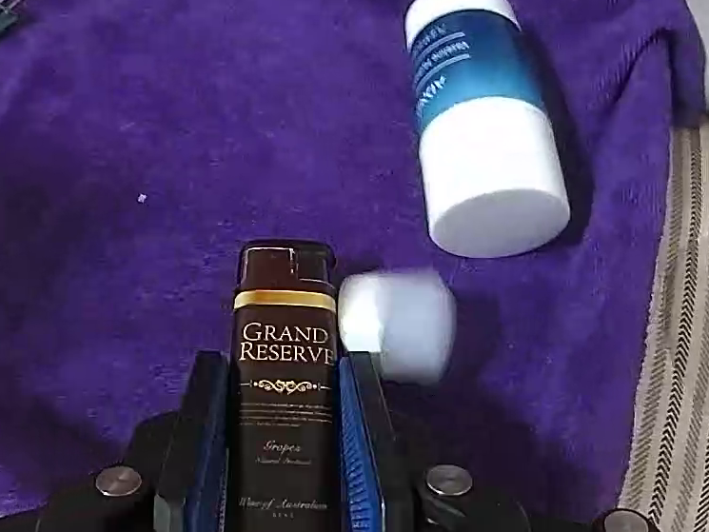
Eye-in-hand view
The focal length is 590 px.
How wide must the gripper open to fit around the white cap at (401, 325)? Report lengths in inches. The white cap at (401, 325): about 1.0 inches.
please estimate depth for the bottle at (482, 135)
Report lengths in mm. Its depth is about 132 millimetres.
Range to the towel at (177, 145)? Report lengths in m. Roughly 0.182 metres from the viewpoint.
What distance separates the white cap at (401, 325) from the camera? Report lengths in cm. It's roughly 12.3 centimetres from the lens.
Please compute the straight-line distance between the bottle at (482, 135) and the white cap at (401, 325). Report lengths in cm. Estimated: 4.9 centimetres.
